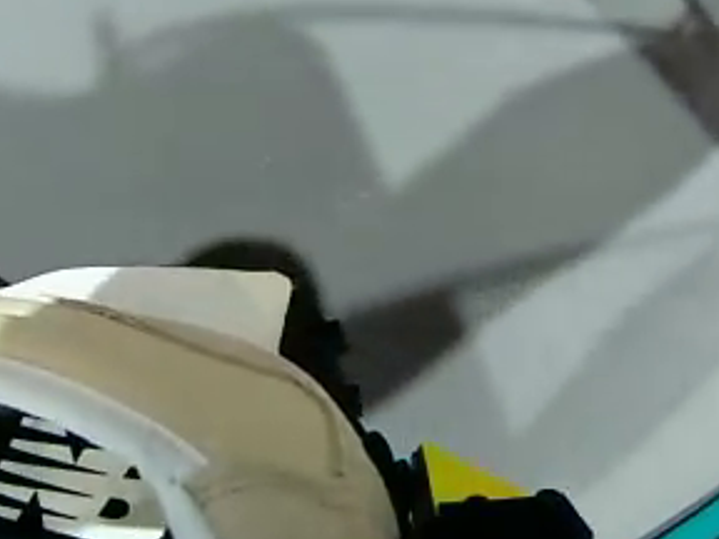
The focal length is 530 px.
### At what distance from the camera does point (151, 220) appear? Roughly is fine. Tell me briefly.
Looks like 22 centimetres.

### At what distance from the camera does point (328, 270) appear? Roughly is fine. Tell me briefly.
Looks like 25 centimetres.

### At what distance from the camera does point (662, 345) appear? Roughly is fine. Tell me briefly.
Looks like 33 centimetres.

